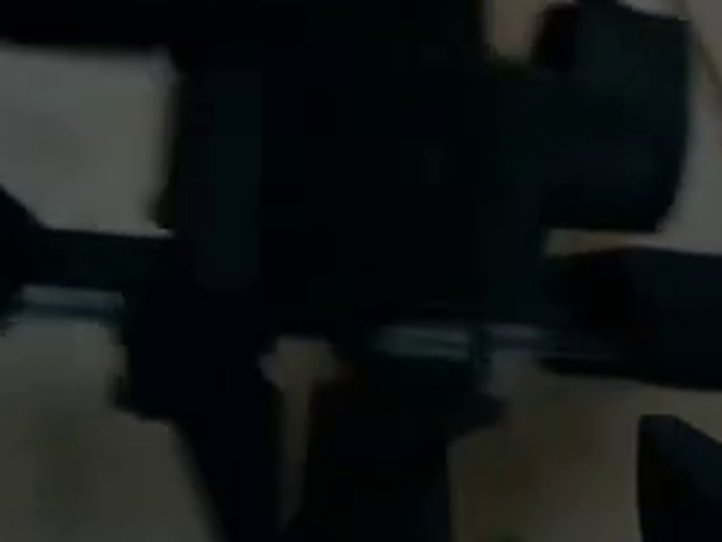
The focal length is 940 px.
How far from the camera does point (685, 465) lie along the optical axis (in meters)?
0.086

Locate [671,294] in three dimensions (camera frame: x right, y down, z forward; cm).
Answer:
(6.0, 0.4, 17.6)

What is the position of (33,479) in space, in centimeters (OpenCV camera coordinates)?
(-7.8, 5.1, 23.5)

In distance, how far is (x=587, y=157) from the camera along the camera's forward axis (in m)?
0.168

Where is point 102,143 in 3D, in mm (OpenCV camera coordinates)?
(-73, -37, 281)

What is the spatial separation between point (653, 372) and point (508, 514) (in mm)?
76

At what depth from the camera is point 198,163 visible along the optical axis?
163mm

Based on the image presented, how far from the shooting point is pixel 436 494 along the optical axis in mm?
84

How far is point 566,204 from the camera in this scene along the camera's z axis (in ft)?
0.561

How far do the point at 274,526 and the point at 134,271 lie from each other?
0.178 ft

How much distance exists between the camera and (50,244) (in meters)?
0.179

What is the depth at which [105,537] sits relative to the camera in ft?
0.752

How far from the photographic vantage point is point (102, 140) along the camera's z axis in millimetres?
281

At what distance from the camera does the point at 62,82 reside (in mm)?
291

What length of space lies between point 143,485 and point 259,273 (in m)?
0.094
